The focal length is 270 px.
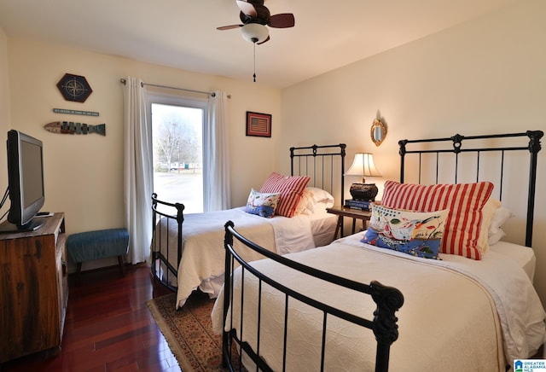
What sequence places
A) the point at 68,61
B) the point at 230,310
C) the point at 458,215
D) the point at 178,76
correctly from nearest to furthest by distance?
the point at 230,310, the point at 458,215, the point at 68,61, the point at 178,76

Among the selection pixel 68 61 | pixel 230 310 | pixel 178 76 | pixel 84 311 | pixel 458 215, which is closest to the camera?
pixel 230 310

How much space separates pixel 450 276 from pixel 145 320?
2109 millimetres

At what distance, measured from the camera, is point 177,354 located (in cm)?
172

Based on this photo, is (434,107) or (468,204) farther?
(434,107)

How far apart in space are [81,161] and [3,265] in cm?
162

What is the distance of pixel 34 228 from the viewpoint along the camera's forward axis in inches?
70.5

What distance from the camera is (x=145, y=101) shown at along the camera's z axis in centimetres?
318

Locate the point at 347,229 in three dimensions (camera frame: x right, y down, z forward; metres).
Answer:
(0.93, 0.54, 3.36)

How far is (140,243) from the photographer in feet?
10.4

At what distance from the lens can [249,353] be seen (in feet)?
4.27

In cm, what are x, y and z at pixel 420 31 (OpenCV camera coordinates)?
(133, -140, 242)

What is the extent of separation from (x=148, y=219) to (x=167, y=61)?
1.89m

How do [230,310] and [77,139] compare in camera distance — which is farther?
[77,139]

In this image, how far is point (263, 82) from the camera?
398cm

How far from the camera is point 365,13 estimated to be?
2125mm

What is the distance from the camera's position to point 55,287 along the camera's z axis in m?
1.70

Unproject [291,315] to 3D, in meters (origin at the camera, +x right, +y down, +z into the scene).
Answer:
(0.07, 0.51, 1.07)

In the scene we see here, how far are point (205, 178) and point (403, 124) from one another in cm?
255

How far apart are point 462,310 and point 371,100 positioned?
243 centimetres

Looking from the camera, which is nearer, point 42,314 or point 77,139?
point 42,314

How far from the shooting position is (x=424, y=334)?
0.94m

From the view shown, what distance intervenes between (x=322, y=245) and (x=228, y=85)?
2537 mm
